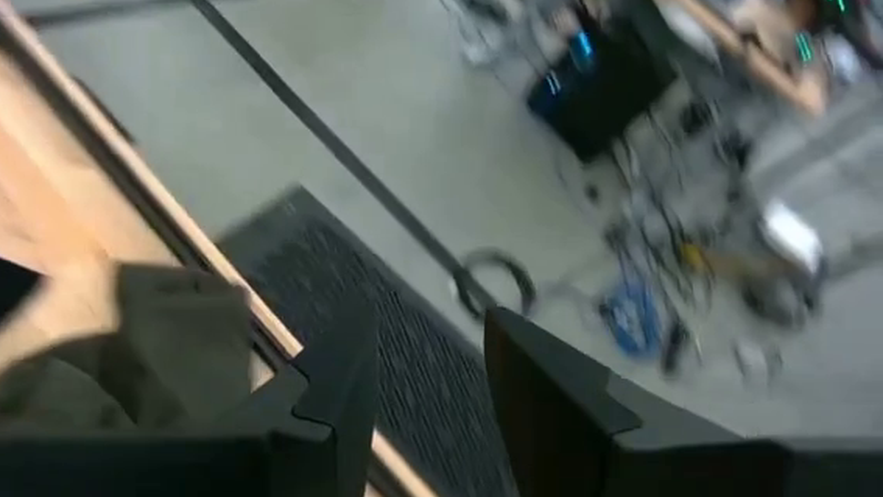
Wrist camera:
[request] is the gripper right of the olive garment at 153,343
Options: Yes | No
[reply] Yes
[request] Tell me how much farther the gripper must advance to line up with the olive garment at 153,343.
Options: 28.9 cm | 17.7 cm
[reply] 28.9 cm
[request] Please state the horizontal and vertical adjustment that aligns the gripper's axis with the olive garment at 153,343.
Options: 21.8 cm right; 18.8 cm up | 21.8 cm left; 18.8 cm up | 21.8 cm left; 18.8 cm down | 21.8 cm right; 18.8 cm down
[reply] 21.8 cm left; 18.8 cm down
